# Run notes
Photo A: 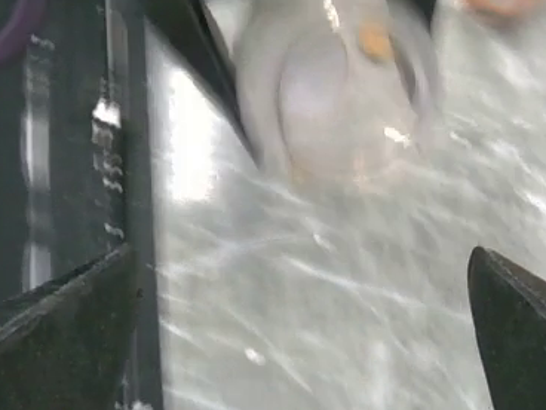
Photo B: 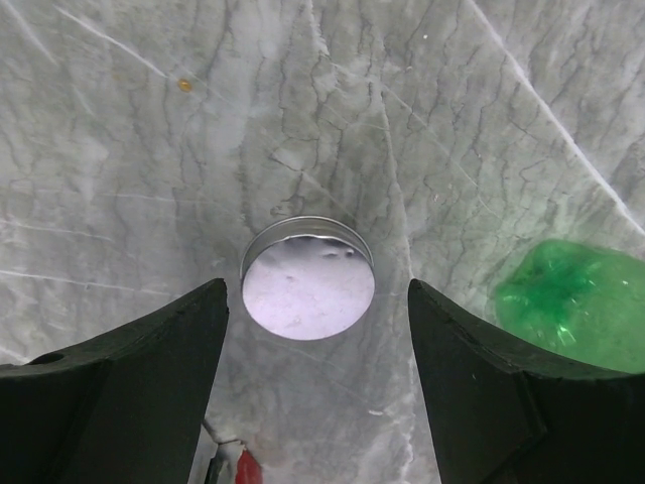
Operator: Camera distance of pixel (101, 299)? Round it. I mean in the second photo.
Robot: The distance from the camera to pixel (101, 299) is 16cm.
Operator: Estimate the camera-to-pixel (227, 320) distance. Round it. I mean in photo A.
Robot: Relative to the camera, pixel (227, 320) sits at a depth of 48cm.
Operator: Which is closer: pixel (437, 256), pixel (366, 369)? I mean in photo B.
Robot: Between pixel (437, 256) and pixel (366, 369), the one that comes first in depth is pixel (437, 256).
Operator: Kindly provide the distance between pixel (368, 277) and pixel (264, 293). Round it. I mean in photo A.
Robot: The distance separating pixel (368, 277) and pixel (264, 293) is roughly 9cm.
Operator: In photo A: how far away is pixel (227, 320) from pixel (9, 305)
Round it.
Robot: The real-world distance between pixel (9, 305) and pixel (227, 320) is approximately 38cm.
